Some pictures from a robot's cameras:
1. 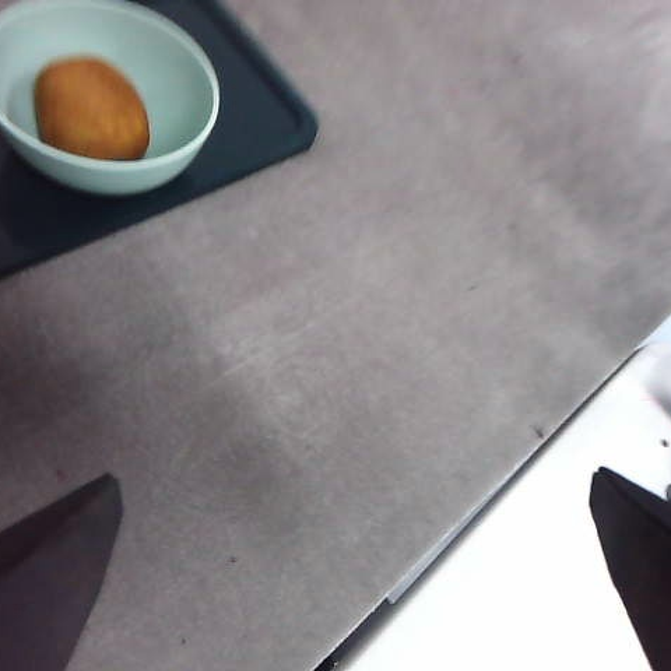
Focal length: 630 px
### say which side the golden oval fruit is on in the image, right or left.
left

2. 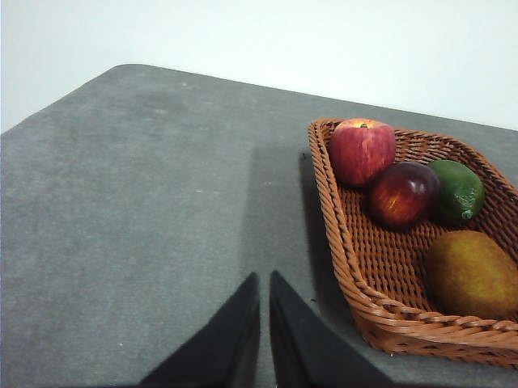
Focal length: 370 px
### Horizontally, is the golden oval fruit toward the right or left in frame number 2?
right

